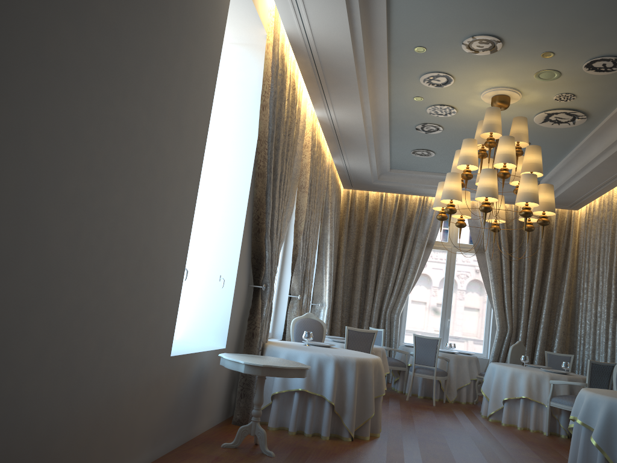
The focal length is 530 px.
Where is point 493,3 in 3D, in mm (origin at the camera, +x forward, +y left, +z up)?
(5049, -1745, 2149)

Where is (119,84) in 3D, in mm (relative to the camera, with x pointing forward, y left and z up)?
(2975, 1052, 820)

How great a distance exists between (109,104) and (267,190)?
9.72ft

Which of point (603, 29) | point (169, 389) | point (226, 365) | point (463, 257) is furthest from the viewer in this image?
point (463, 257)

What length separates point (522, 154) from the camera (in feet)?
22.1

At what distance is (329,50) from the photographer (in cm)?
583

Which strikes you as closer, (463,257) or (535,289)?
(535,289)

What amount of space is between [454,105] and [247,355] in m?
4.61

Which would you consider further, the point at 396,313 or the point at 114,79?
the point at 396,313

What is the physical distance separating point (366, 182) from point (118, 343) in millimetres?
8510

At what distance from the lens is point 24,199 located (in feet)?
7.65

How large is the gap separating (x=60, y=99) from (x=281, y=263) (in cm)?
596

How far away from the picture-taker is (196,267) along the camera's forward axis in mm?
5585

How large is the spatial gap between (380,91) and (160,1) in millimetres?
4311

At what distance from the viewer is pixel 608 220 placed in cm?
974

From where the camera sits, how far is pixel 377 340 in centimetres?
991

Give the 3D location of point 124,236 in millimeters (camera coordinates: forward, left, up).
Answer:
(3200, 1102, -27)

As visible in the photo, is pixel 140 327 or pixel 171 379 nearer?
pixel 140 327

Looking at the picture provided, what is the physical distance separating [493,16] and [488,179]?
5.76ft

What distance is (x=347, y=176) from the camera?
430 inches

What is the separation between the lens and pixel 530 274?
11087 millimetres

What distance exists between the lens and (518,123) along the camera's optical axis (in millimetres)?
6750

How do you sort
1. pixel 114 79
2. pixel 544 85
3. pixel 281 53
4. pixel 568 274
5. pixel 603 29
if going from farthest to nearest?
pixel 568 274, pixel 544 85, pixel 281 53, pixel 603 29, pixel 114 79
